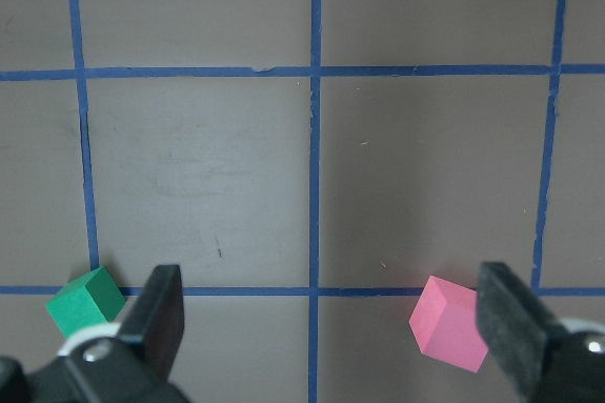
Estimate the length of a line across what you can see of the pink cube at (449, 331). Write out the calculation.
Actual size ≈ 7.8 cm
Edge pixels: (440, 359), (465, 287)
Size in the image = √((465 − 440)² + (359 − 287)²) = 76 px
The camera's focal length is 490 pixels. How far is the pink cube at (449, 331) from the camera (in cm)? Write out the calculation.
Depth = focal length × actual size ÷ size in the image = 490 × 7.8 ÷ 76 = 50.3 cm
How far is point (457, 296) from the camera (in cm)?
48.9
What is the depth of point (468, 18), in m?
0.48
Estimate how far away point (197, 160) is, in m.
0.51
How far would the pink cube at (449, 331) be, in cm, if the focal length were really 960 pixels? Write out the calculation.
Depth = focal length × actual size ÷ size in the image = 960 × 7.8 ÷ 76 = 98.5 cm
